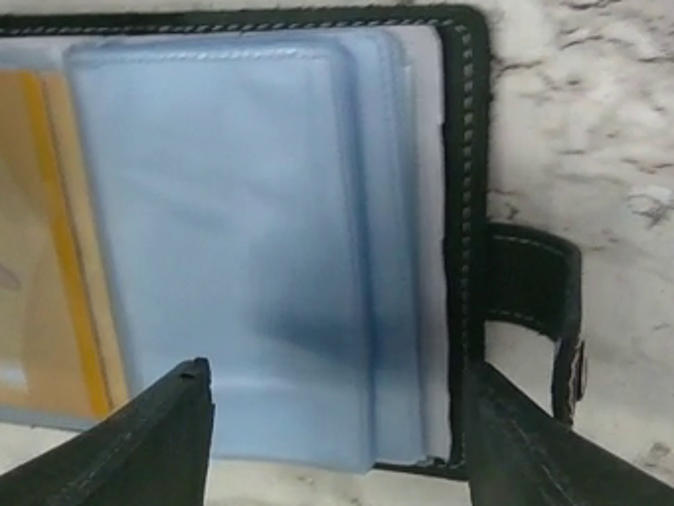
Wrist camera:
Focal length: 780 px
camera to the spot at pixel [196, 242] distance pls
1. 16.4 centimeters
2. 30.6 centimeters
1. 16.4 centimeters
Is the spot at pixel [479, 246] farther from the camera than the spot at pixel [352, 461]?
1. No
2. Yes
1. No
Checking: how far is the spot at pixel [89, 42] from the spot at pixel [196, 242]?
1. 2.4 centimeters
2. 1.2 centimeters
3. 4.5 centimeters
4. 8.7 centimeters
3. 4.5 centimeters
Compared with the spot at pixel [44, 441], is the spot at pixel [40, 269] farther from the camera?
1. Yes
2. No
2. No
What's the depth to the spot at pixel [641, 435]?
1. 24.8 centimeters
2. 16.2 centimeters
2. 16.2 centimeters
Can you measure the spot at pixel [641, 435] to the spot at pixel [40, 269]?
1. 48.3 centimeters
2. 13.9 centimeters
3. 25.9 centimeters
2. 13.9 centimeters
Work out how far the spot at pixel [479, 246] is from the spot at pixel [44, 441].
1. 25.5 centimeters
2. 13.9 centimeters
2. 13.9 centimeters
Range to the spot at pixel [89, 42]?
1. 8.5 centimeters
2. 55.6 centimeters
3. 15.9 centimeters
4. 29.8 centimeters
3. 15.9 centimeters
